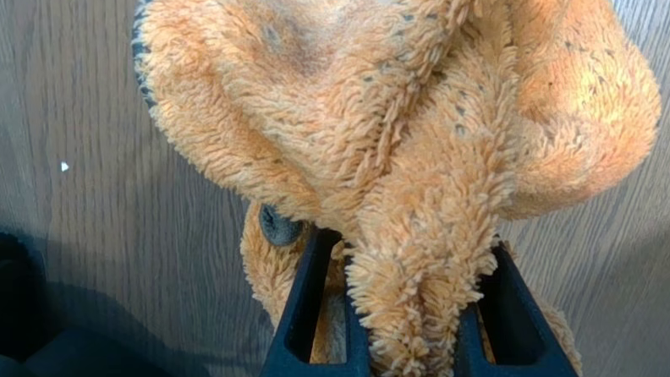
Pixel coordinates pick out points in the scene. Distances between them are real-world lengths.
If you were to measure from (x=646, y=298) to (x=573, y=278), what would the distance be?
2.88 inches

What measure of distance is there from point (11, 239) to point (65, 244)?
1.72 inches

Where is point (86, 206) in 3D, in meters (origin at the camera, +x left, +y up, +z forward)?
(0.220, -0.016, 0.483)

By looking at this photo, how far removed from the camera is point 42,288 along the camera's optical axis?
1.715 ft

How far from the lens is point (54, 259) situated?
50.9 cm

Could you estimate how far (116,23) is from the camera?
41.9cm

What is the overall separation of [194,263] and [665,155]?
411 millimetres

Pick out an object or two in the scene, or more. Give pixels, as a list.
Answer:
- fuzzy orange cloth [402, 95]

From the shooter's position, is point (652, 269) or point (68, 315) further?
point (68, 315)

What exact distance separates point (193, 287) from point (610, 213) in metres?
0.377

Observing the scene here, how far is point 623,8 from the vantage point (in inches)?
15.18

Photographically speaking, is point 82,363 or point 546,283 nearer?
point 82,363

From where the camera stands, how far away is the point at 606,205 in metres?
0.445

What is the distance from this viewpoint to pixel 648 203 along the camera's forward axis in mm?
442

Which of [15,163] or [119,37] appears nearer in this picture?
[119,37]

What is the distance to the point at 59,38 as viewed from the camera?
1.403 feet

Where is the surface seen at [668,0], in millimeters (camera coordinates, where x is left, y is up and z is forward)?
(-238, 134, 382)

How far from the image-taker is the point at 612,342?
49.9cm
